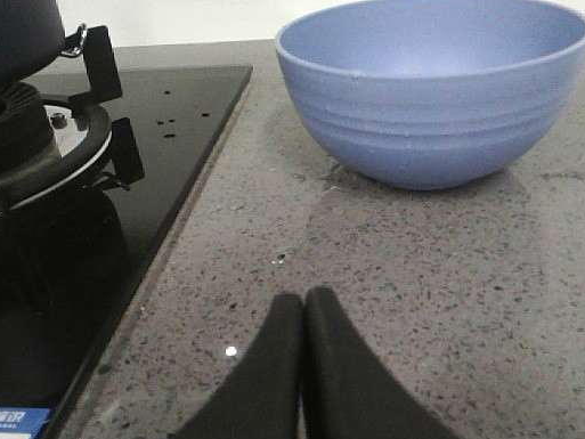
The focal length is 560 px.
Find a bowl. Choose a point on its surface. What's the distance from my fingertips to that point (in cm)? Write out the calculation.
Where the fingertips would meet: pixel (311, 331), depth ≈ 11.7 cm
Bowl: pixel (425, 91), depth ≈ 21.4 cm
Ahead = object depth − fingertip depth = 21.4 − 11.7 = 9.7 cm
Right of the fingertips ≈ 4.5 cm
Down from the fingertips ≈ -6.6 cm
Straight-line distance = √(ahead² + right² + down²) = √(9.7² + 4.5² + (-6.6)²) = 12.6 cm
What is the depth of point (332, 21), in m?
0.33
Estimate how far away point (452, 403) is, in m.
0.17
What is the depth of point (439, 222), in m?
0.26
